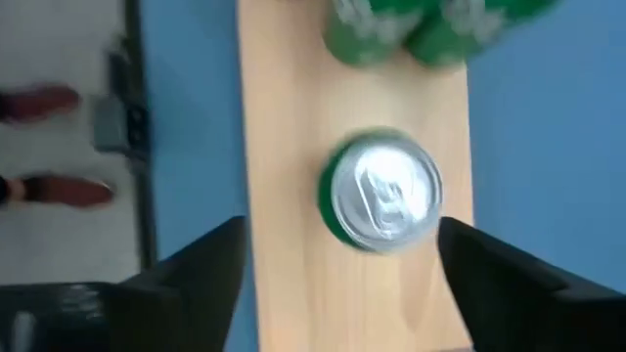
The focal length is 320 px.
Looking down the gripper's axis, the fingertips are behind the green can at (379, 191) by 3 centimetres.
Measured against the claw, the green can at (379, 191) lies right.
